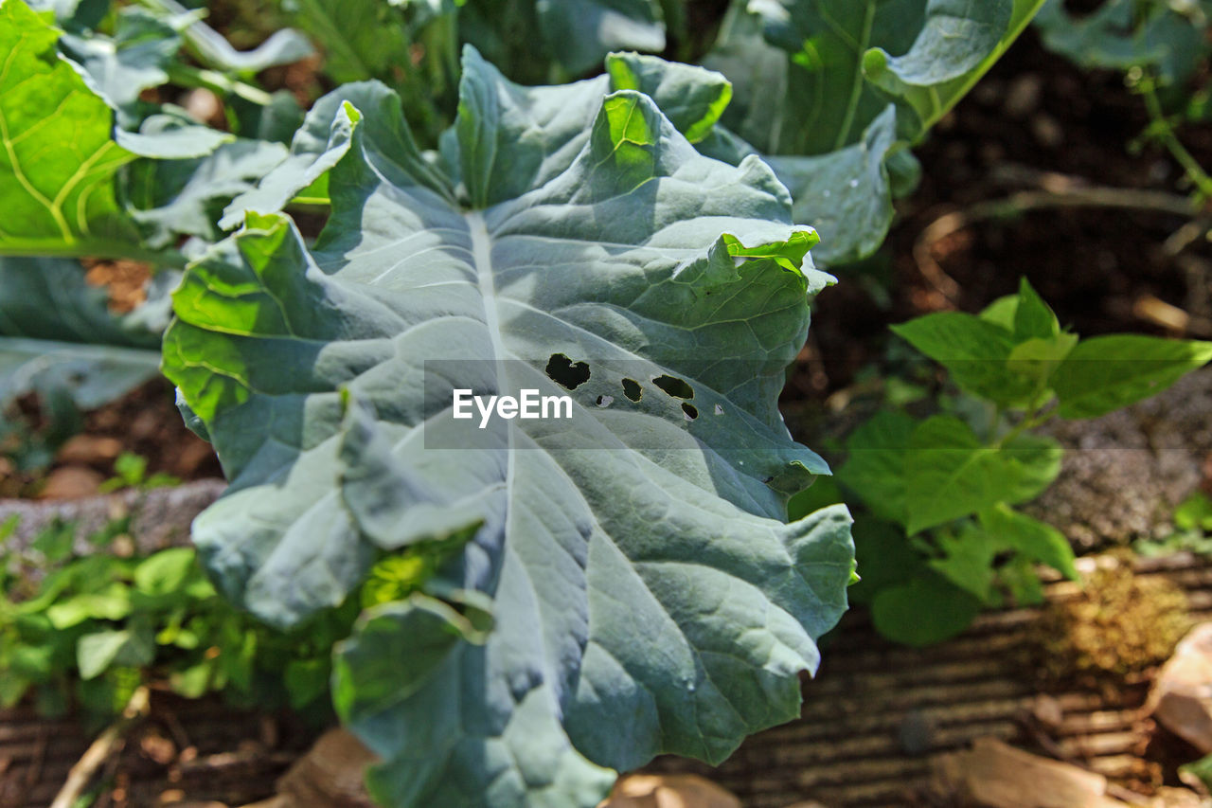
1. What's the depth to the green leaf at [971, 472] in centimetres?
53.4
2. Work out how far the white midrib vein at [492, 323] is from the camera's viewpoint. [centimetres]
46.1
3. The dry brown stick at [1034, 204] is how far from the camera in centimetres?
79.7
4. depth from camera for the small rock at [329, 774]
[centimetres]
55.7
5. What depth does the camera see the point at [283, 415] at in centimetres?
39.7
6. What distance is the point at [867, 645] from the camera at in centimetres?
62.3
